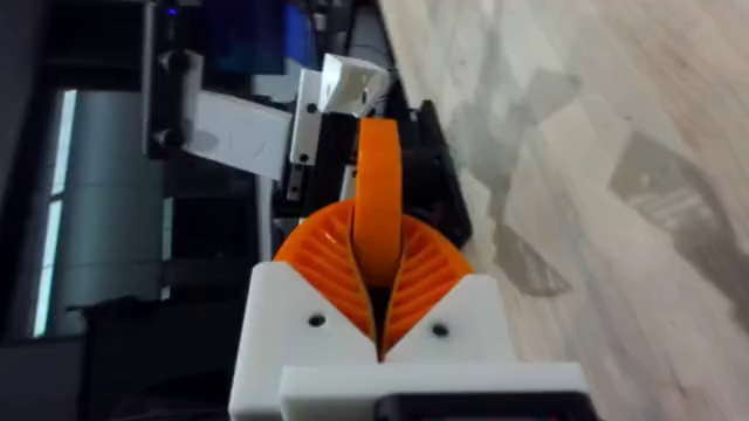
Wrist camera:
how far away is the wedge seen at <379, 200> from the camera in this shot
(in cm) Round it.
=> 18
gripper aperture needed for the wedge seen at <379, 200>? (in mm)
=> 20
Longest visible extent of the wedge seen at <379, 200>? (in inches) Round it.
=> 3
